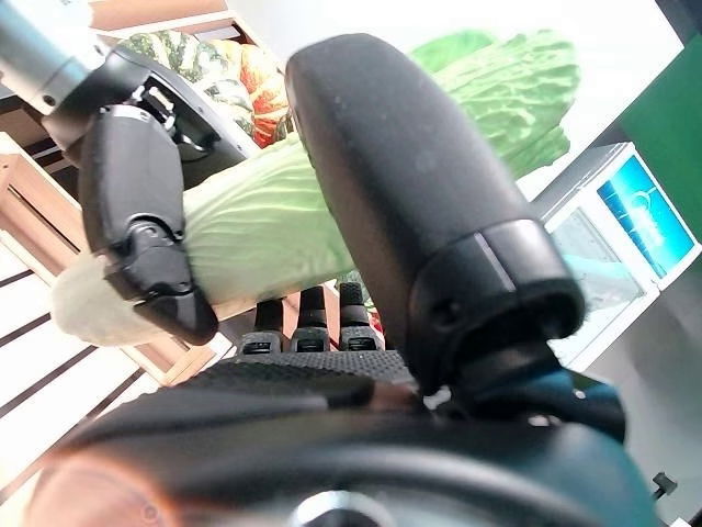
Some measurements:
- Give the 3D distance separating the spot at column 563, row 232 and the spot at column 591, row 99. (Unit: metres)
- ~0.445 metres
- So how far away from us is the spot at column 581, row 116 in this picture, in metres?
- ~1.112 metres
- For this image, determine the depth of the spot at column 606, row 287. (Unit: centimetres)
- ~121.3 centimetres
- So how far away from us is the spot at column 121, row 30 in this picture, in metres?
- ~0.538 metres
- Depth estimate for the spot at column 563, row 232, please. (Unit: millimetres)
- ~1183 millimetres
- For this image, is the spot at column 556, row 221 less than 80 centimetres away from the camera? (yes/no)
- no
